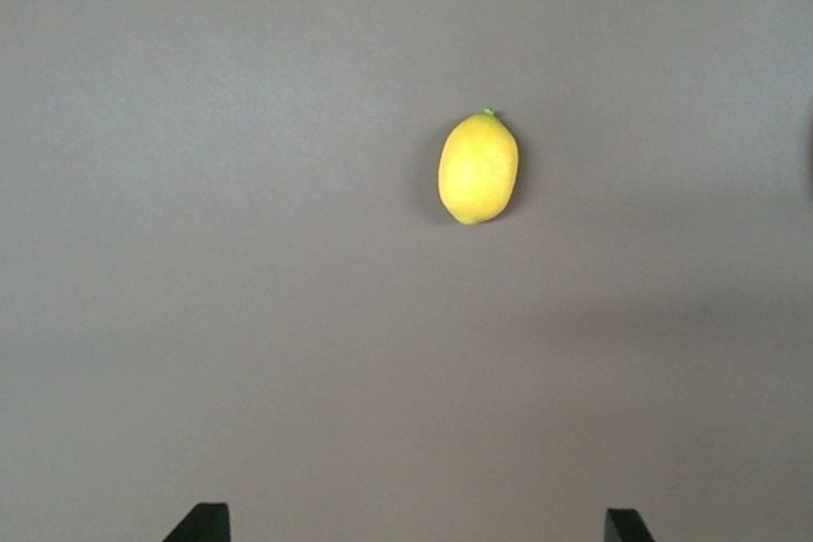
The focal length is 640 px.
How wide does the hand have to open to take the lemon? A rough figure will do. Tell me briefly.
Somewhere near 6 cm.
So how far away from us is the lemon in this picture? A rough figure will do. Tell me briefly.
The depth is 49 cm.
